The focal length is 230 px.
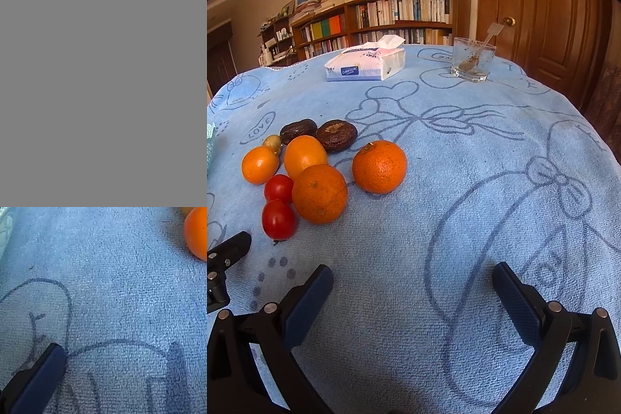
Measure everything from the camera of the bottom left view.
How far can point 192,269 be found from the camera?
0.127 m

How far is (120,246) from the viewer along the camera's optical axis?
0.145m

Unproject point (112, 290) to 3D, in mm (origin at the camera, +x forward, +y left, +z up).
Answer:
(132, -5, 11)

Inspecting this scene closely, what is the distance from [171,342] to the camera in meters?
0.111

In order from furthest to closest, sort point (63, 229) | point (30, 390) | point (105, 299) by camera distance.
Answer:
point (63, 229) → point (105, 299) → point (30, 390)

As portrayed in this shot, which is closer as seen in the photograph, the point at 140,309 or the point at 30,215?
the point at 140,309

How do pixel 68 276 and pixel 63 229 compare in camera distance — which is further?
pixel 63 229

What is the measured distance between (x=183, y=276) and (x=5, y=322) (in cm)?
11.1

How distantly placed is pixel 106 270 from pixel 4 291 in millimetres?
71

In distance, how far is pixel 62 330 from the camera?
0.416 feet

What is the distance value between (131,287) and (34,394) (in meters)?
0.078

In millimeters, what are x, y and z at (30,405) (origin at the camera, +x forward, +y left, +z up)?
(83, 30, -37)

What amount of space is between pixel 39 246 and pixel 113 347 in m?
0.092

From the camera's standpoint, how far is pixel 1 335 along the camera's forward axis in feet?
0.433

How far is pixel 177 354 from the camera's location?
0.351 feet

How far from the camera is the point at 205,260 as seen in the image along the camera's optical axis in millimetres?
120

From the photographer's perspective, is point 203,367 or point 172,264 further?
point 172,264

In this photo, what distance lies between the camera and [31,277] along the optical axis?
0.486 feet

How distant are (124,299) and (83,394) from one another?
55 mm

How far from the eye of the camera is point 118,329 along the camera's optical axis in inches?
4.73

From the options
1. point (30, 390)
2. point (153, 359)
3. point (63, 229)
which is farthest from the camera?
point (63, 229)

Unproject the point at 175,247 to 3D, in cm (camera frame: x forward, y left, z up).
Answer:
(13.7, -4.5, 3.9)
